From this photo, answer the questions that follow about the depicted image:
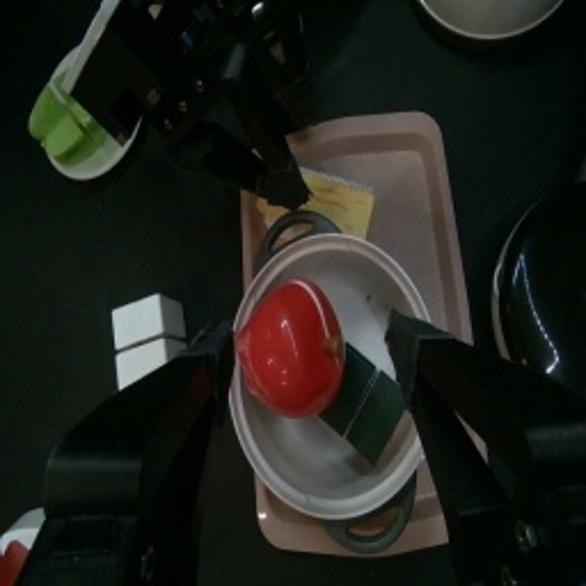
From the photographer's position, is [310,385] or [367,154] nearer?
[310,385]

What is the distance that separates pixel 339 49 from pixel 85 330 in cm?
27.5

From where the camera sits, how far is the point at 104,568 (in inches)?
2.52

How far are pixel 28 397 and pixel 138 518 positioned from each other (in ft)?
0.96

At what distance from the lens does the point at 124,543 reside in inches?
2.64

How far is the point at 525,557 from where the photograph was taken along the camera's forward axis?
0.07m

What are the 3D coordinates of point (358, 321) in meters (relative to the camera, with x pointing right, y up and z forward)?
(0.043, -0.016, 0.245)

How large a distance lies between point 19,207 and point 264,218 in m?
0.24

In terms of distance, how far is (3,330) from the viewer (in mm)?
308

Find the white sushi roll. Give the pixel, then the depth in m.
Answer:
[149,342], 0.245 m

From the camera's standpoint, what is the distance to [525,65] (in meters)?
0.27

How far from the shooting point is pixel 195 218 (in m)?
0.29

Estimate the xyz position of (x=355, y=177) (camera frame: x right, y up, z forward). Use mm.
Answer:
(47, 66, 277)

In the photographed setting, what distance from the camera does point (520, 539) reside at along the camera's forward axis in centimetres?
7.4

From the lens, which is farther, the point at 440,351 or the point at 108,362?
the point at 108,362

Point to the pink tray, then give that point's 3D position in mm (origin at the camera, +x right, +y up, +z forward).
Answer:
[422,191], at (95, 56, 266)

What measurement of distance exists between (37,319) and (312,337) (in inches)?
10.33

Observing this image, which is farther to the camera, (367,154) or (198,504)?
(367,154)

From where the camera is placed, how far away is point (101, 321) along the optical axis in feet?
0.96

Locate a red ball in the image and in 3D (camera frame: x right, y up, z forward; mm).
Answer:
(298, 351), at (2, -21, 170)

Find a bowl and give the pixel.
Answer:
[387, 287]
